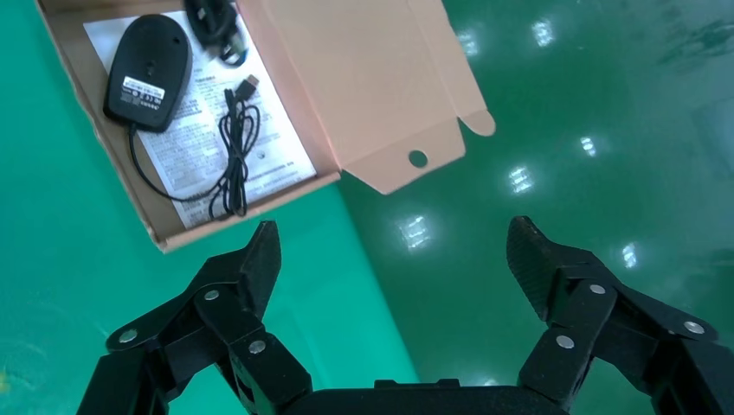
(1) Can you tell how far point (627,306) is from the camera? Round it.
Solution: about 0.10 meters
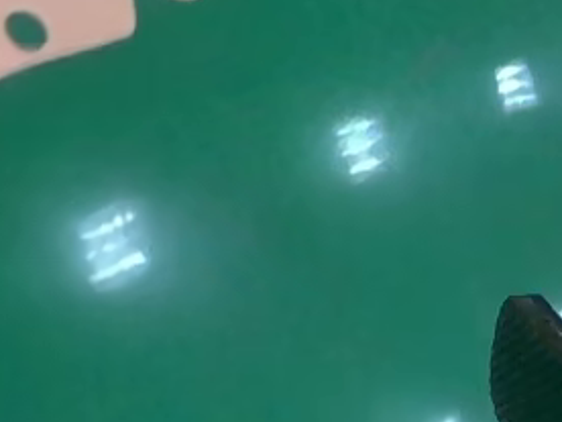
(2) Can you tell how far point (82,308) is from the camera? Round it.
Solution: about 0.52 meters
